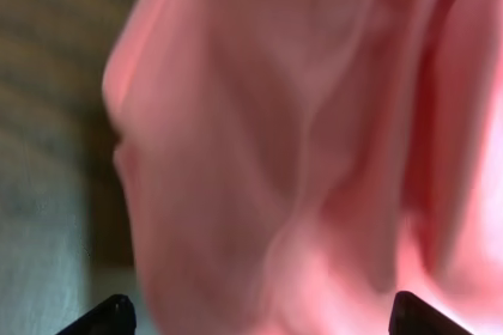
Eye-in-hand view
> how far forward must the claw go to be level with the pink cloth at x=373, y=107
Report lengths in inches. Answer in a sentence.
Only counting the approach direction, the pink cloth is forward of the fingertip plane by 1.9 in.
> Looking at the image, how far left or right of the fingertips is the pink cloth? Report lengths in inches. Answer in a sentence.
The horizontal offset in the image from the tool tip to the pink cloth is 1.5 in right.
> My hand camera: how far up or down to the pink cloth from my aim? Report lengths in inches. Answer in a sentence.
On the wrist cam picture, the pink cloth is away from where the fingers aim, vertically, by 1.5 in up.
